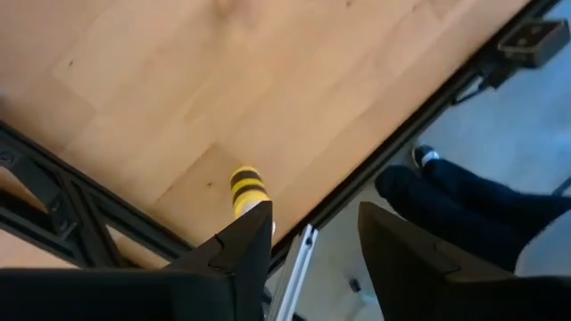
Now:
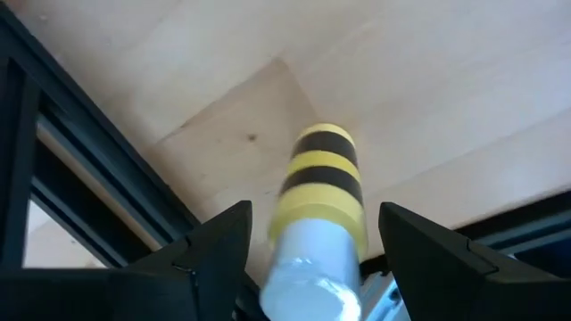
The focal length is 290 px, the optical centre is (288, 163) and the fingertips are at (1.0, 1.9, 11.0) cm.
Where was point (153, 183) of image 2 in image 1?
[156, 227]
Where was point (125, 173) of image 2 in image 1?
[140, 225]
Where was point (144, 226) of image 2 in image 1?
[159, 253]
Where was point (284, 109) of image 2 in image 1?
[222, 165]
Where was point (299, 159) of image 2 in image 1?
[235, 187]
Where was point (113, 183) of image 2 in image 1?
[135, 233]
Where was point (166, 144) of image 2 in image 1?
[160, 201]
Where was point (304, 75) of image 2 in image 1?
[229, 147]
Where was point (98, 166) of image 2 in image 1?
[125, 225]
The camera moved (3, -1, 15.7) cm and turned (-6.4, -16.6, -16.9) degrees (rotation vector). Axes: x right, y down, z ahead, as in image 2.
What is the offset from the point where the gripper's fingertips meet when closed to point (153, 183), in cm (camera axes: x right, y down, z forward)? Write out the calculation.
In image 1: (156, 227)
Lens distortion: small
Corrected for the turn = (156, 227) rotated by (6.4, 16.6, 16.9) degrees = (241, 165)
Parallax in x = 241 − 153 = 88 px
Pixels from centre = 241 − 288 = -47 px
Depth = (focal length × move right − pixels from centre × move ahead) / parallax = (290 × 3 − (-47) × 15.7) / 88 = (870 − (-737.9)) / 88 = 1607.9 / 88 = 18.3 cm
Right of the camera = (x − centre x) × depth / focal length = (153 − 288) × 18.3 / 290 = -8.5 cm
Down from the camera = (y − centre y) × depth / focal length = (183 − 163) × 18.3 / 290 = 1.3 cm
From the fingertips = (right, down, depth) − fingertips = (-8.5, 1.3, 18.3) − (1.0, 1.9, 11.0) = (-9.5, -0.6, 7.3) cm
Would the fingertips close on that exact spot? no
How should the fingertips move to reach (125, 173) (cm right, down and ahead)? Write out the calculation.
In image 1: (140, 225)
Lens distortion: small
Corrected for the turn = (140, 225) rotated by (6.4, 16.6, 16.9) degrees = (229, 159)
Parallax in x = 229 − 125 = 104 px
Pixels from centre = 229 − 288 = -59 px
Depth = (focal length × move right − pixels from centre × move ahead) / parallax = (290 × 3 − (-59) × 15.7) / 104 = (870 − (-926.3)) / 104 = 1796.3 / 104 = 17.3 cm
Right of the camera = (x − centre x) × depth / focal length = (125 − 288) × 17.3 / 290 = -9.7 cm
Down from the camera = (y − centre y) × depth / focal length = (173 − 163) × 17.3 / 290 = 0.6 cm
From the fingertips = (right, down, depth) − fingertips = (-9.7, 0.6, 17.3) − (1.0, 1.9, 11.0) = (-10.7, -1.3, 6.3) cm
Would the fingertips close on that exact spot? no
